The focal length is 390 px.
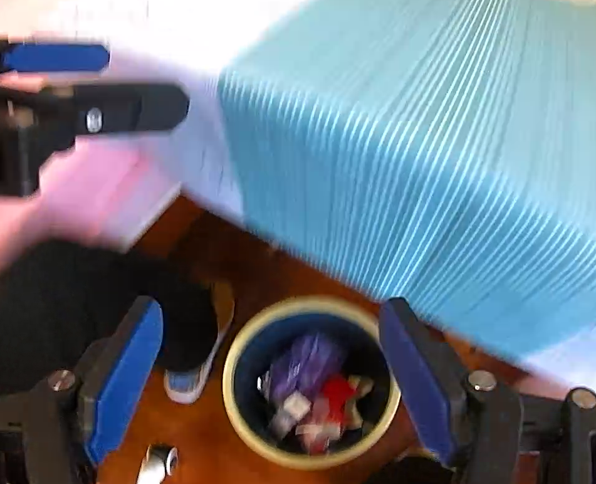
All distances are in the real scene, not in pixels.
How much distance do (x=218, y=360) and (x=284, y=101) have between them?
2.234ft

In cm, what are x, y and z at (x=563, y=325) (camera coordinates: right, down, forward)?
(13.5, 4.6, 15.8)

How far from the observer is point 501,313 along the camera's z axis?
18.4cm

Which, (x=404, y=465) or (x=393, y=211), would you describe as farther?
(x=404, y=465)

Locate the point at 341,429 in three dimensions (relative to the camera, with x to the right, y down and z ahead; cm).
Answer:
(7.3, 30.5, 56.7)

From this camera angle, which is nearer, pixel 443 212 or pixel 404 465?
pixel 443 212

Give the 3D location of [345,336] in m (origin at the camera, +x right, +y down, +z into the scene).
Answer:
(0.077, 0.153, 0.604)

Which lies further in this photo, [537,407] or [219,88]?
[219,88]

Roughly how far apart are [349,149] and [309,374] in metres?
0.515

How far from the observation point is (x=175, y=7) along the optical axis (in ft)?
0.742

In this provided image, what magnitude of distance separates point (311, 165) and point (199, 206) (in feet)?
1.862

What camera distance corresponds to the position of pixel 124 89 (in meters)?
0.106

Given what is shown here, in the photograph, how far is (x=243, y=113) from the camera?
0.180 m

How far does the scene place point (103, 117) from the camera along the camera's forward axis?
0.102m

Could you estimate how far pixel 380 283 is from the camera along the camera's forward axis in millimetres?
234

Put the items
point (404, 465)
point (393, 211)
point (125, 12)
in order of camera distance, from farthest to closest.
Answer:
point (404, 465), point (125, 12), point (393, 211)

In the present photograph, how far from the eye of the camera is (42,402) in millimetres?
65

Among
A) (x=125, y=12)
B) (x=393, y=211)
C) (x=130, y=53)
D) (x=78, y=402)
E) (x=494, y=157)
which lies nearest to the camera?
(x=78, y=402)

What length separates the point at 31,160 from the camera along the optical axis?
7.5cm

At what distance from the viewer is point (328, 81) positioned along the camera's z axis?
17.5 centimetres

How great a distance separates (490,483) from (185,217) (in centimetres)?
68.4

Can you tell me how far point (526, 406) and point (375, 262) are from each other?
14.5 centimetres

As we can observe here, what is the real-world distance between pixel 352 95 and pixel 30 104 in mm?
136
